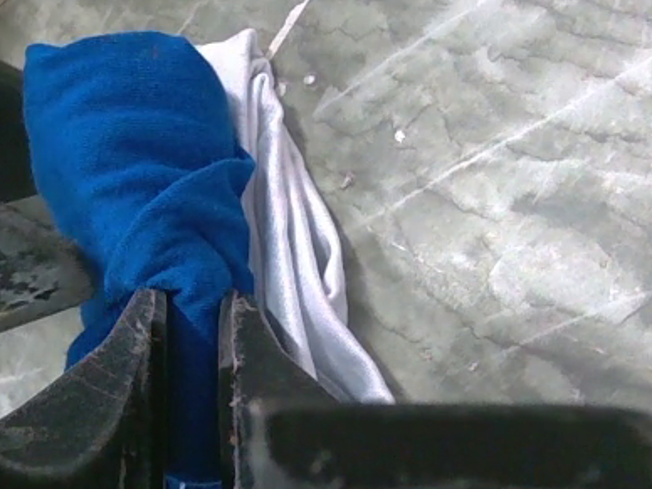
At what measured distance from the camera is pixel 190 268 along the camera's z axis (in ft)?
0.440

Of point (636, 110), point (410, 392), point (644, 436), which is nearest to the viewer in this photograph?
point (644, 436)

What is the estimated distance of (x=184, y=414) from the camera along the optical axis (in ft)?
0.405

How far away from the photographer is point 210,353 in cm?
12.7

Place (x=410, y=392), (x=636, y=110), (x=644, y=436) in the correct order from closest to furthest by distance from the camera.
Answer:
1. (x=644, y=436)
2. (x=636, y=110)
3. (x=410, y=392)

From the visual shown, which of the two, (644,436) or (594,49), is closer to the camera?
(644,436)

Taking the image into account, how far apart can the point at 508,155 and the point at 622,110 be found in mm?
21

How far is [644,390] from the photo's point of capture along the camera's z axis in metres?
0.125

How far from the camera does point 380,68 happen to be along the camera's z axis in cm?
15.8

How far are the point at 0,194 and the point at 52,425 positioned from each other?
0.460 ft

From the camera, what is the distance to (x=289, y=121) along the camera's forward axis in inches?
6.77

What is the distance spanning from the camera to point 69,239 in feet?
0.437

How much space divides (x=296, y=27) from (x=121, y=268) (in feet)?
0.246

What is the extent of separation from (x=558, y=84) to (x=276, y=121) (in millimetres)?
62

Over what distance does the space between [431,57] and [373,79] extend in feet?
0.045

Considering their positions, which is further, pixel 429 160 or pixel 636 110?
pixel 429 160

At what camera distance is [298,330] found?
157 mm

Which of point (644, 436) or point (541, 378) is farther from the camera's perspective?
point (541, 378)

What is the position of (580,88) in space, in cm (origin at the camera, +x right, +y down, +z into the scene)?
(4.4, -2.8, 13.4)

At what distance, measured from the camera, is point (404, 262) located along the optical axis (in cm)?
15.2

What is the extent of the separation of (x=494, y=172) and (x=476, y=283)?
0.84 inches

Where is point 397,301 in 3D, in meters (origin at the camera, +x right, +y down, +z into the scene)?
(0.014, 0.012, 0.152)

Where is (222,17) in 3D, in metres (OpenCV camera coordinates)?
(-0.027, -0.060, 0.188)
